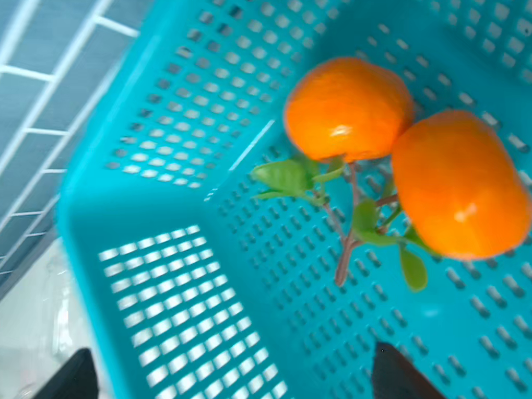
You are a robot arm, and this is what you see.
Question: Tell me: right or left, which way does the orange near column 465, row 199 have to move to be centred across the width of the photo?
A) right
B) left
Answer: B

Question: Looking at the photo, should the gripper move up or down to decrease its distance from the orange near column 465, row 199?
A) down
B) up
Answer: B

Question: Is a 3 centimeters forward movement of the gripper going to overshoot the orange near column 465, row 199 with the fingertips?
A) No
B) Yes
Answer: A

